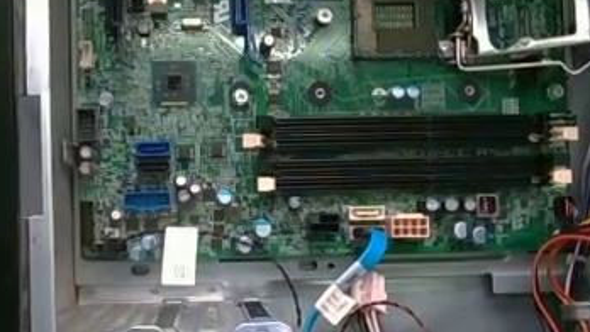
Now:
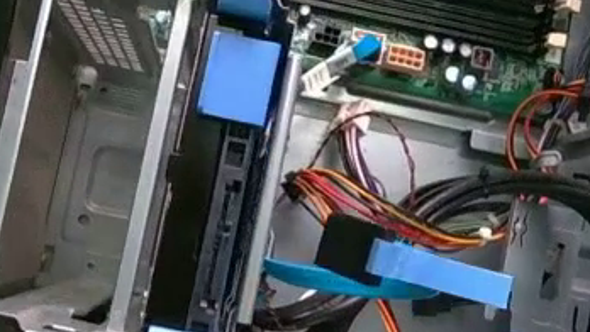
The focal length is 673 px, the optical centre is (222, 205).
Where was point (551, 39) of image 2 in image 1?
[556, 177]
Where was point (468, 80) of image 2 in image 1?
[478, 231]
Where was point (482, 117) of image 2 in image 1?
[498, 256]
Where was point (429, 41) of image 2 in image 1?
[431, 203]
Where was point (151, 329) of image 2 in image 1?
out of view
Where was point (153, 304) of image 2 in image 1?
out of view
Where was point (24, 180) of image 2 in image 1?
out of view
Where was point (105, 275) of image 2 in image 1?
out of view
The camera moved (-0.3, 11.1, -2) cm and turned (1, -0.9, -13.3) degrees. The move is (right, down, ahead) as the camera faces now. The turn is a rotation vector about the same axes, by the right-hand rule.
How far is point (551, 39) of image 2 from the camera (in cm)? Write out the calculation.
Match in image 1: (556, 177)
Lens distortion: small
Without the rotation = (556, 177) rotated by (-1, 0.9, 13.3) degrees = (565, 268)
Disparity in y = 268 - 39 = 229 px
Pixels from centre = 268 - 205 = 63 px
Depth = (focal length × move down - pixels from centre × move ahead) / disparity = (673 × 11.1 - 63 × (-2)) / 229 = (7470.3 - (-126)) / 229 = 7596.3 / 229 = 33.2 cm
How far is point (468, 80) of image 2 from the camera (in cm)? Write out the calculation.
Match in image 1: (478, 231)
Lens distortion: small
Without the rotation = (478, 231) rotated by (-1, 0.9, 13.3) degrees = (476, 303)
Disparity in y = 303 - 80 = 223 px
Pixels from centre = 303 - 205 = 98 px
Depth = (focal length × move down - pixels from centre × move ahead) / disparity = (673 × 11.1 - 98 × (-2)) / 223 = (7470.3 - (-196)) / 223 = 7666.3 / 223 = 34.4 cm
